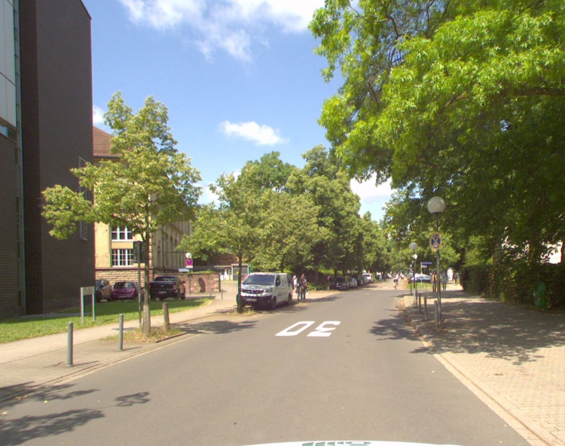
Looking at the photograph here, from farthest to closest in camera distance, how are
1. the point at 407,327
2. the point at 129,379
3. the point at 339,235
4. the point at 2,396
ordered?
1. the point at 339,235
2. the point at 407,327
3. the point at 129,379
4. the point at 2,396

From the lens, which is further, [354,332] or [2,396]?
[354,332]

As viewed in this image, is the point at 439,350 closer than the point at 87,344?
Yes

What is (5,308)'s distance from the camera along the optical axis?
57.3ft

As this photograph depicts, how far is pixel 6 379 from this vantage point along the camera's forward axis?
7.02 m

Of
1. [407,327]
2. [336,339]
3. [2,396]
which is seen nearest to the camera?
[2,396]

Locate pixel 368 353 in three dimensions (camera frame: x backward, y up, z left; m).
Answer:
(-8.08, -2.53, -1.71)

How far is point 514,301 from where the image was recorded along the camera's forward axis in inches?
734

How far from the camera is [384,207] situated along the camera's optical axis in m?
28.2

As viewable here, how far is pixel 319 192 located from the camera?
4204 cm

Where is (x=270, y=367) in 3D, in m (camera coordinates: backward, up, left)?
(-7.06, -2.39, 0.17)

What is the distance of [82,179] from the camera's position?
38.3 feet

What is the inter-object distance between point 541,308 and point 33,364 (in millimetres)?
15978

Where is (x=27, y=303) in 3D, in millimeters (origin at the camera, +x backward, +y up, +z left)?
(-20471, -3680, 11279)

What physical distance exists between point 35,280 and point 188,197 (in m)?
11.9

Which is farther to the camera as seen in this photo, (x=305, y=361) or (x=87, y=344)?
(x=87, y=344)

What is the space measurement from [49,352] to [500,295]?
21383 mm

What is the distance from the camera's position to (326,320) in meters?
14.9

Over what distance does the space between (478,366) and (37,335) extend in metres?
11.4

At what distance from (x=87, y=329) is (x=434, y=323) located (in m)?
10.6

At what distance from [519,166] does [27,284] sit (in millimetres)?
20467

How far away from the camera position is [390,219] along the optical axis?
94.0 feet

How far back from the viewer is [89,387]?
6.38m
